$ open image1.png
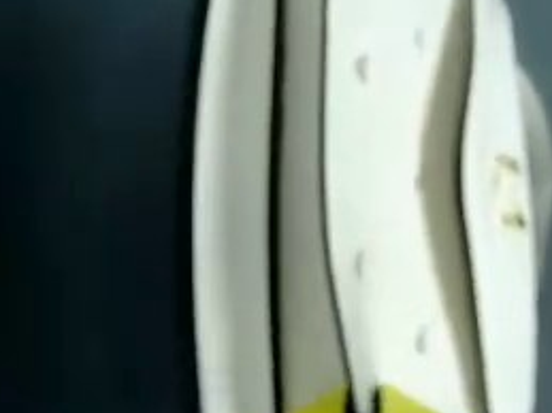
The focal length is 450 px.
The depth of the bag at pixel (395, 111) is 0.123 m.
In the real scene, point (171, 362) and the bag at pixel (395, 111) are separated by 0.103 m, point to point.
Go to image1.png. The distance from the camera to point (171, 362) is 0.136 m.
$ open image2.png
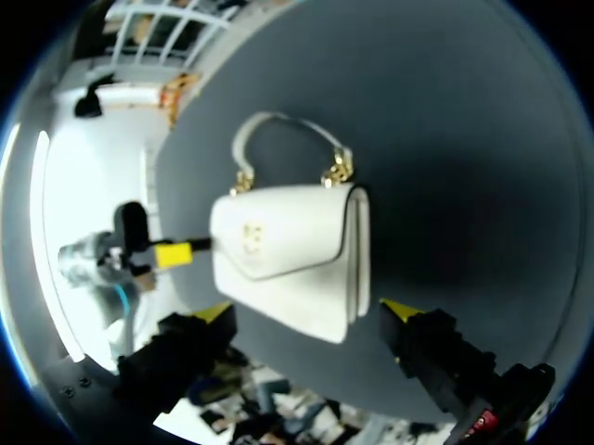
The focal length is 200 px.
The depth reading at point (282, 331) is 0.288 m.
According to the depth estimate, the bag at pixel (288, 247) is 0.161 m from the camera.
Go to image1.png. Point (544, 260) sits 0.278 m from the camera.
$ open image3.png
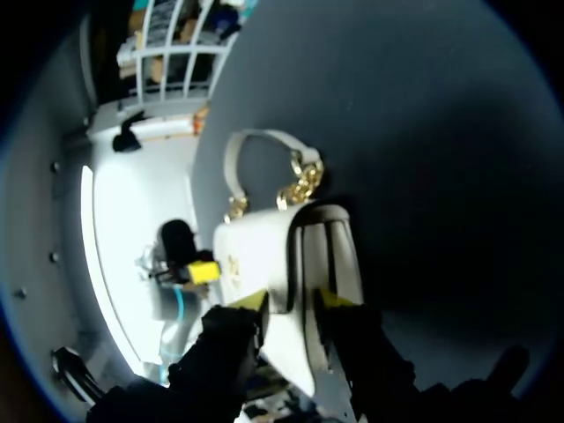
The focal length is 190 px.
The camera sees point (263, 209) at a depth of 0.211 m.
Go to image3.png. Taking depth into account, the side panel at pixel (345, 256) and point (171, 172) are 2.937 m apart.
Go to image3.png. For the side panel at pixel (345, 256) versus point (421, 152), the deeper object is the side panel at pixel (345, 256).
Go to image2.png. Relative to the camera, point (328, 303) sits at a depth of 0.149 m.
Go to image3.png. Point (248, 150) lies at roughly 0.218 m from the camera.
